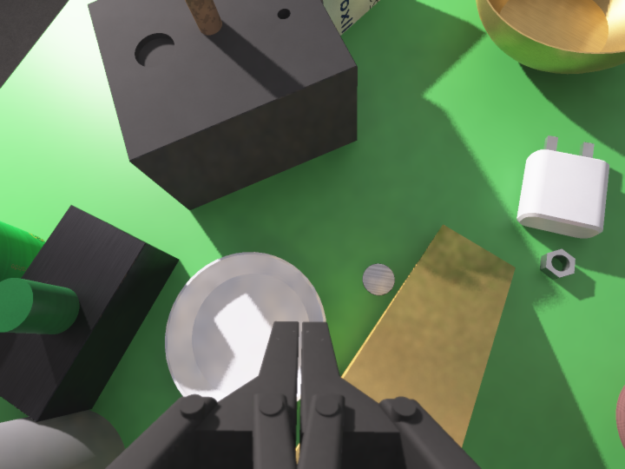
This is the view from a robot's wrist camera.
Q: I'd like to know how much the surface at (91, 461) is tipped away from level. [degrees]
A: 90
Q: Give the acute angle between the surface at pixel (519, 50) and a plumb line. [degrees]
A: 17
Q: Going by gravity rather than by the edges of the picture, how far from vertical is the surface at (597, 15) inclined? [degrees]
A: 90
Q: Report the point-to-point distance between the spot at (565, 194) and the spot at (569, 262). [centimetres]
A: 4.2
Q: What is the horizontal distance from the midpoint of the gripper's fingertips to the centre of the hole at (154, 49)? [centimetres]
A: 19.9
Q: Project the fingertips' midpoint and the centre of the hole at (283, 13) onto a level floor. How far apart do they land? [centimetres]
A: 19.1
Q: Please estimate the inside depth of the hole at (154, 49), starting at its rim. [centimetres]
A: 0.4
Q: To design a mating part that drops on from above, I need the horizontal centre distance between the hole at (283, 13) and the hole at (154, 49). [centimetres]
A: 8.1
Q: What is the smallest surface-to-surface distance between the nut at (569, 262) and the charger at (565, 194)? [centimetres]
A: 1.2
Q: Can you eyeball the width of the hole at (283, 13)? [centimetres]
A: 0.8
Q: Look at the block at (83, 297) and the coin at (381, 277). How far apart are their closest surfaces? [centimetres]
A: 13.0
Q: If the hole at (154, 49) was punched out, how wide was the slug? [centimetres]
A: 2.5
